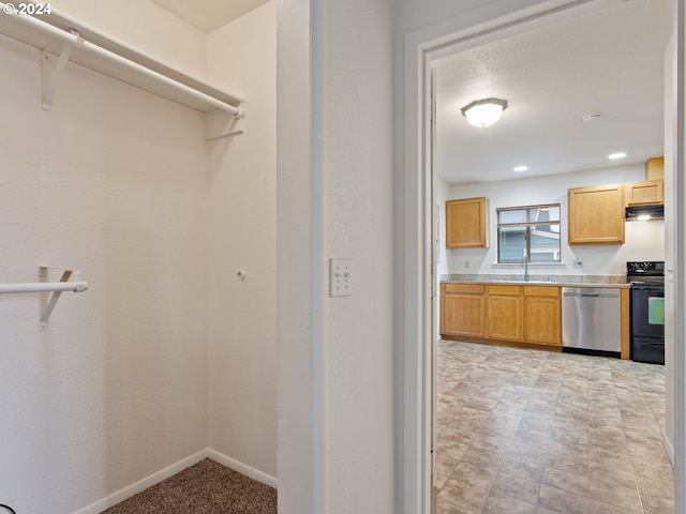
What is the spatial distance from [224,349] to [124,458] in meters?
0.69

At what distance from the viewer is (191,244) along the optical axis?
219cm

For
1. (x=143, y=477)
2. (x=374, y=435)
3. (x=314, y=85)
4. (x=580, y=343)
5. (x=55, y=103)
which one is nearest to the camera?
(x=314, y=85)

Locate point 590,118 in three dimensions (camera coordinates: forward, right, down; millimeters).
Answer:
(3377, 2228, -1252)

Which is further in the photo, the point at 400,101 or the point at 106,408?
the point at 106,408

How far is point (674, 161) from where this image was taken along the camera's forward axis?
1.12 metres

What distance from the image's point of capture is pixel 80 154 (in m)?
1.72

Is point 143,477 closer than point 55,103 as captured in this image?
No

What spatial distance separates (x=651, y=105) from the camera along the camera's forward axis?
3088 millimetres

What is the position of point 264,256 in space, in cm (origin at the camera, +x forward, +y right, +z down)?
(202, -42, 0)

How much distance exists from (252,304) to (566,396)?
115 inches

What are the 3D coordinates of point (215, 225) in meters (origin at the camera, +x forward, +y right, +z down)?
(2.23, -0.76, -0.19)

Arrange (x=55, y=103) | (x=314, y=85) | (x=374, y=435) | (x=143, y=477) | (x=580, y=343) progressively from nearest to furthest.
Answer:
(x=314, y=85) → (x=374, y=435) → (x=55, y=103) → (x=143, y=477) → (x=580, y=343)

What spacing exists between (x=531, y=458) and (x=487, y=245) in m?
4.11

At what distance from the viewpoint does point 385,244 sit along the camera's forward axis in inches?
56.0

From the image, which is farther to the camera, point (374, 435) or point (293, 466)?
point (374, 435)

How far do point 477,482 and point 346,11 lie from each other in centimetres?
230

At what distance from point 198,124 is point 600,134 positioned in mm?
3850

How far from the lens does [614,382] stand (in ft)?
12.1

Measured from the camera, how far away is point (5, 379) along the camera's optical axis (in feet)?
4.85

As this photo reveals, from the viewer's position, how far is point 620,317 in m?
4.59

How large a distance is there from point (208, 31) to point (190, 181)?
91 centimetres

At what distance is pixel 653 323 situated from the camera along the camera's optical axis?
4312 mm
